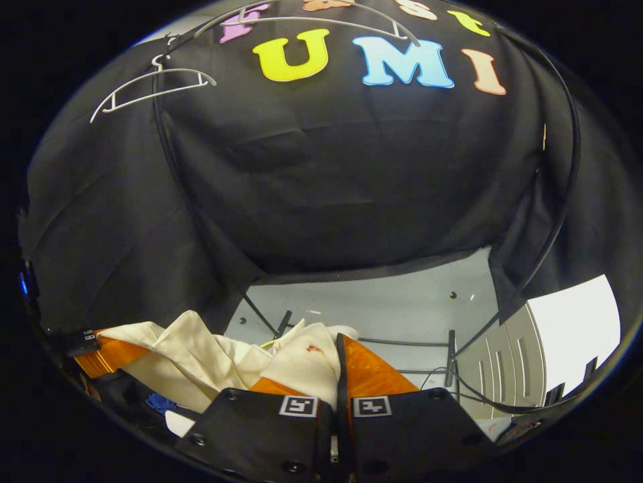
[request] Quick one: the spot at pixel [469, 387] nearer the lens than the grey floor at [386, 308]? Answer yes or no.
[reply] yes
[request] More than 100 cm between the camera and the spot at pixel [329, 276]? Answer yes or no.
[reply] yes
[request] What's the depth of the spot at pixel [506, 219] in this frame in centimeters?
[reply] 89 cm
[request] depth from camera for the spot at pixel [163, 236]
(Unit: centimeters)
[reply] 78 cm
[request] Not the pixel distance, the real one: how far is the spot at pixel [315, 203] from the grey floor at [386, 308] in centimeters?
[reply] 70 cm
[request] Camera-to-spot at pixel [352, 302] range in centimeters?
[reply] 111 cm
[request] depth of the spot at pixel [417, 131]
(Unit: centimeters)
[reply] 66 cm
